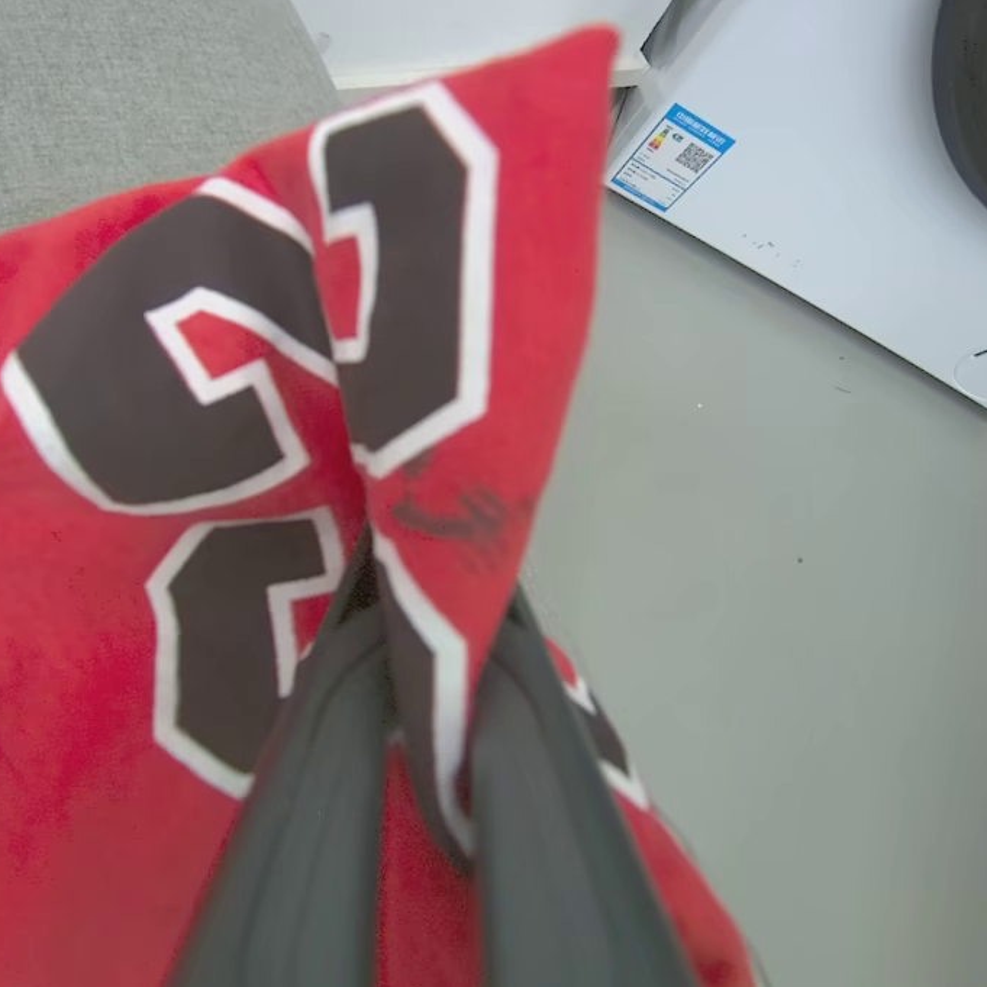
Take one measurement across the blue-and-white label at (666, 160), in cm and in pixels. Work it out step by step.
Real size ≈ 10.2 cm
Edge pixels: (632, 195), (705, 122)
Size in the image = √((705 - 632)² + (195 - 122)²) = 103 px
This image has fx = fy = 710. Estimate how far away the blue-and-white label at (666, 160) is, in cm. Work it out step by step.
Depth = focal length × real size / size in the image = 710 × 10.2 / 103 = 70.3 cm
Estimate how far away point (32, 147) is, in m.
0.198
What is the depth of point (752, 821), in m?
0.600
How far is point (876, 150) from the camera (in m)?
0.650
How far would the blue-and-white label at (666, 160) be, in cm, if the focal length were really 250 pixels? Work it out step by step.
Depth = focal length × real size / size in the image = 250 × 10.2 / 103 = 24.8 cm
